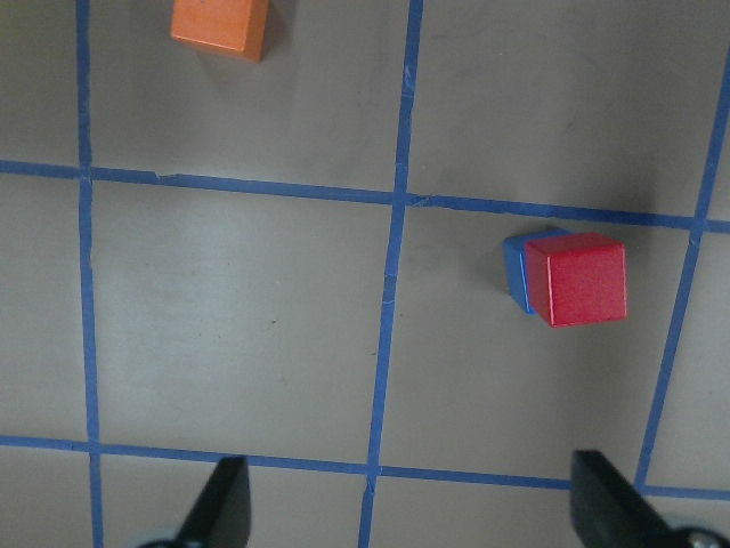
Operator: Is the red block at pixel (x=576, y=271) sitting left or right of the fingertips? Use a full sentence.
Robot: Aligning the TCP with the red block at pixel (x=576, y=271) requires a shift to the right.
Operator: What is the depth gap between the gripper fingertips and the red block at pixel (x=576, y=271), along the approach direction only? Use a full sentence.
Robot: Measured along the approach axis, the fingertips are short of the red block at pixel (x=576, y=271) by 17.5 cm.
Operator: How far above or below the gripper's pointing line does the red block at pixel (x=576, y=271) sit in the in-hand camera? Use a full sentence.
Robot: The up/down move of the end effector in its own frame that lines it up with the red block at pixel (x=576, y=271) is 4.0 cm up.
